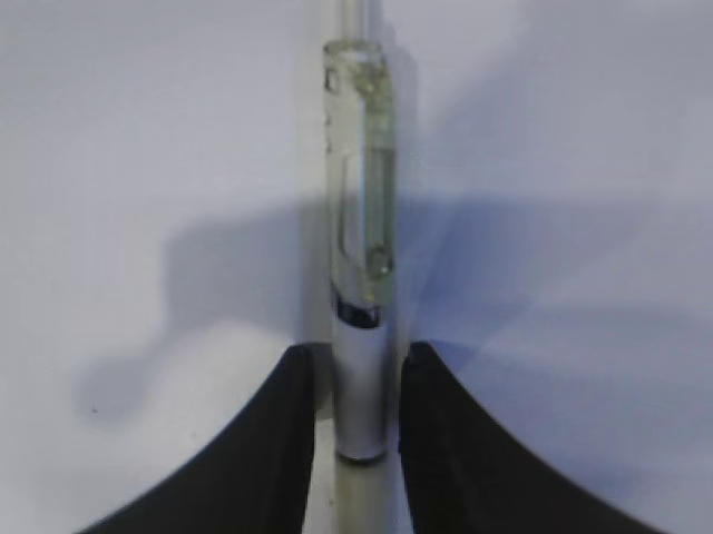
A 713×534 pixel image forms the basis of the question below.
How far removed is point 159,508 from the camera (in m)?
0.06

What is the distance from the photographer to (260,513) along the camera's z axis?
0.207ft

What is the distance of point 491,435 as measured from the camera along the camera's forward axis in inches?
3.21

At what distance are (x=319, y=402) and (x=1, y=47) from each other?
0.10 m

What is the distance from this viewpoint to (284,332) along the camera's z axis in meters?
0.12

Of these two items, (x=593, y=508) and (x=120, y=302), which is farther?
(x=120, y=302)

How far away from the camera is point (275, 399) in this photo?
92mm

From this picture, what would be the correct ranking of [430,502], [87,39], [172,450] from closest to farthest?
[430,502]
[87,39]
[172,450]

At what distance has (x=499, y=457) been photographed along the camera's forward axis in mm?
75

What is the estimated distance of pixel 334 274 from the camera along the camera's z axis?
0.353 ft

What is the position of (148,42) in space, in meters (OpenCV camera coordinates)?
(-0.042, -0.041, 0.110)

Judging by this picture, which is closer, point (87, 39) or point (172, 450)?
point (87, 39)

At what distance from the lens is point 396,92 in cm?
10.8

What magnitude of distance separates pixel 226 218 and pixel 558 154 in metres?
0.07

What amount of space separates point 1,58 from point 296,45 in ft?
0.20

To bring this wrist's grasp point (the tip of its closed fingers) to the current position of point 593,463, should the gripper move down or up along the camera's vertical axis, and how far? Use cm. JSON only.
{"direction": "down", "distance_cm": 2.5}

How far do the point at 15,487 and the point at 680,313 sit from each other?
0.16 meters

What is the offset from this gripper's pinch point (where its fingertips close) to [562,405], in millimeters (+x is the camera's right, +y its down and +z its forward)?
(47, 11, 3)

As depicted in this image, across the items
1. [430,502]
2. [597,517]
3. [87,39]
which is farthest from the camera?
[87,39]

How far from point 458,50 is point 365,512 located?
0.323ft

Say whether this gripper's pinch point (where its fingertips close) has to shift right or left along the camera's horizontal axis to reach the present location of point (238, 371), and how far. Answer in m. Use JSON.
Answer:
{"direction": "left", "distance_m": 0.026}

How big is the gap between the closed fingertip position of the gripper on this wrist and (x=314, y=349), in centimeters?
0.9

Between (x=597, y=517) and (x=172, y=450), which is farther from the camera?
(x=172, y=450)

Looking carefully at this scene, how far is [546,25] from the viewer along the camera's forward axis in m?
0.10

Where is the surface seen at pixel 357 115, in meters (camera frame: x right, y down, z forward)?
(0.000, -0.024, 0.100)

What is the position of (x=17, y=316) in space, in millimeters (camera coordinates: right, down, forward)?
(-78, 16, 126)

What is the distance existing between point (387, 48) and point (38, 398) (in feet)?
0.37
